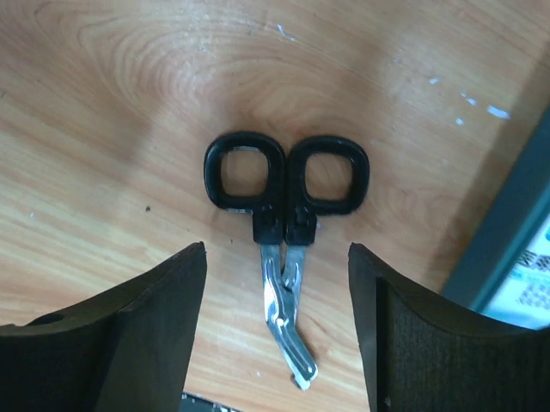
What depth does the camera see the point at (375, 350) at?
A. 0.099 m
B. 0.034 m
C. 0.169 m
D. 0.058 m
A.
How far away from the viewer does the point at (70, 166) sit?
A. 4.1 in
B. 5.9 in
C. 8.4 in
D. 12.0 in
B.
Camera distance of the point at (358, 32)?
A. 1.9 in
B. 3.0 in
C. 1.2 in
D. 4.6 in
D.
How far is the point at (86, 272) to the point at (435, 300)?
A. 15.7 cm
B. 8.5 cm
A.
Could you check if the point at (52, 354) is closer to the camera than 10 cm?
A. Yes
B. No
A.
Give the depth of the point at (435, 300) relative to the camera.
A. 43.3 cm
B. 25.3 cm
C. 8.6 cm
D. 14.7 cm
C.
